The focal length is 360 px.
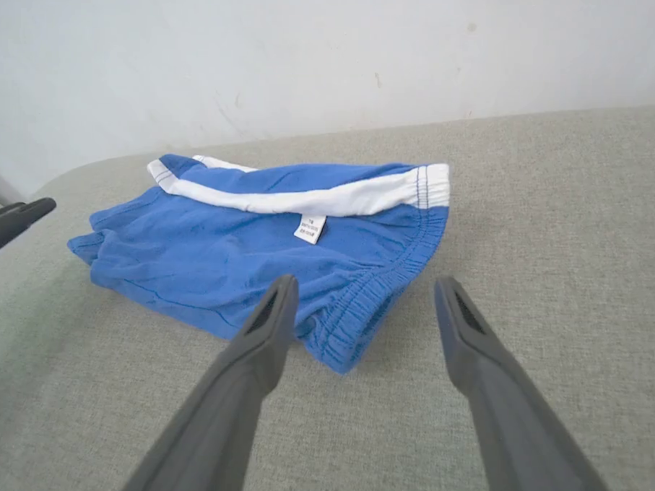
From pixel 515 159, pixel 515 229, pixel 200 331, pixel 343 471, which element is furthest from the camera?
pixel 515 159

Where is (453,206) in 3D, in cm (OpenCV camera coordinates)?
(9.4, -2.8, 25.6)

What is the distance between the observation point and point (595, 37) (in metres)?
0.359

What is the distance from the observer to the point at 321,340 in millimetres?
170

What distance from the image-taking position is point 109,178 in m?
0.488

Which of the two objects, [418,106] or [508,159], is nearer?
[508,159]

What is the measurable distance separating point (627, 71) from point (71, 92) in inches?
33.21

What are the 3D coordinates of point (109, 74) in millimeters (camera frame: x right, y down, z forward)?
(-348, -275, 594)

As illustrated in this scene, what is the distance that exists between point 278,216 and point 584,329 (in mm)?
207

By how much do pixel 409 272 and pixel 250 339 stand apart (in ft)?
0.366

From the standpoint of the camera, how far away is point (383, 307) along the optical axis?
0.559 feet

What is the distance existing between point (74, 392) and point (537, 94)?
55.5 cm

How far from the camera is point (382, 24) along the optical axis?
42.0 centimetres

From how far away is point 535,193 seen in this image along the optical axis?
243 millimetres

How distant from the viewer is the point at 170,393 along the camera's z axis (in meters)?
0.226

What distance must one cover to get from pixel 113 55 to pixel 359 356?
622mm

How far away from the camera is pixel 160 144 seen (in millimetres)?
693

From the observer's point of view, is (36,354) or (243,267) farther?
(36,354)

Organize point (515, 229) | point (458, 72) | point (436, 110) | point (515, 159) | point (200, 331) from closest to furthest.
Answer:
point (515, 229), point (200, 331), point (515, 159), point (458, 72), point (436, 110)

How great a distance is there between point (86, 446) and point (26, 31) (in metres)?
0.650

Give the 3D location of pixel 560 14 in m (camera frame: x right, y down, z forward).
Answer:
(0.253, -0.253, 0.353)

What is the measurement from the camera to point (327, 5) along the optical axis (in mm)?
420
